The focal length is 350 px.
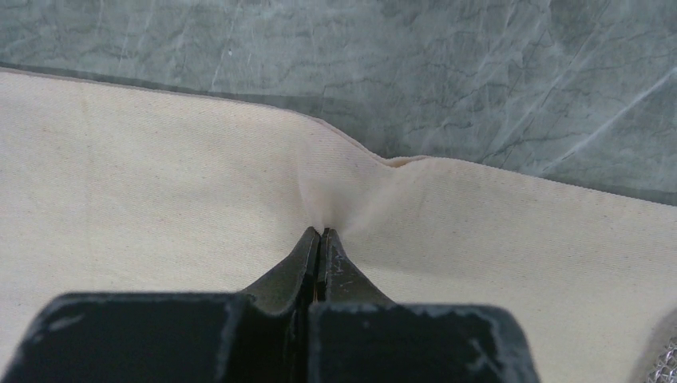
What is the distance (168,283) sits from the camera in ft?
0.548

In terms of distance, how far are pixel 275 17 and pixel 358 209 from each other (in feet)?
0.268

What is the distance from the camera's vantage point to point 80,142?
15.0 cm

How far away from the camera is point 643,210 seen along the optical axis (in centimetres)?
13.5

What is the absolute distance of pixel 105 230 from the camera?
162 mm

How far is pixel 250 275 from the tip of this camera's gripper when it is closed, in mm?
42

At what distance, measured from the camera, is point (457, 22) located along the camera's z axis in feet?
0.411

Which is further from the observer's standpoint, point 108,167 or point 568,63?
point 108,167

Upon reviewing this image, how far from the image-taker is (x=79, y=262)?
16.8 centimetres

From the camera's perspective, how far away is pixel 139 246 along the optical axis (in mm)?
163

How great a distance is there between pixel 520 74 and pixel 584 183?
0.051 m

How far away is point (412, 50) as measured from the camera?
129 millimetres

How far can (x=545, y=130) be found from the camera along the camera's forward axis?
0.132 m

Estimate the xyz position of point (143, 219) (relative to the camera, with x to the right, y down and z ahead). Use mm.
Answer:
(-90, 12, 158)

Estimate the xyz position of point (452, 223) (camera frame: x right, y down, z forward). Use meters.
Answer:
(0.048, 0.013, 0.144)

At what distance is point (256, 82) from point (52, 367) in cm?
12.3

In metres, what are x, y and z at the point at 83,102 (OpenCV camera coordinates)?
(-0.108, -0.039, 0.145)

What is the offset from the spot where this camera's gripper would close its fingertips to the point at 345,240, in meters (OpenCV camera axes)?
(0.009, 0.003, 0.001)

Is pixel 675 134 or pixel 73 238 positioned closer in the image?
pixel 675 134

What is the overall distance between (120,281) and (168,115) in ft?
0.292

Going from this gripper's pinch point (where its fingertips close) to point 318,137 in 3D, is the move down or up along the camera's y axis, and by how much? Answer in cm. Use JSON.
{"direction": "up", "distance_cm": 4.0}

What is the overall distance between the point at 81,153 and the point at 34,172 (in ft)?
0.090

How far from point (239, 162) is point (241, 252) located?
0.042 meters

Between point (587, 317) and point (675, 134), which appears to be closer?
point (675, 134)

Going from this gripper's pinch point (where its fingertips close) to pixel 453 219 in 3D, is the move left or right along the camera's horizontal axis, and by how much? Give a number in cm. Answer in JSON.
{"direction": "right", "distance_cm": 5.5}
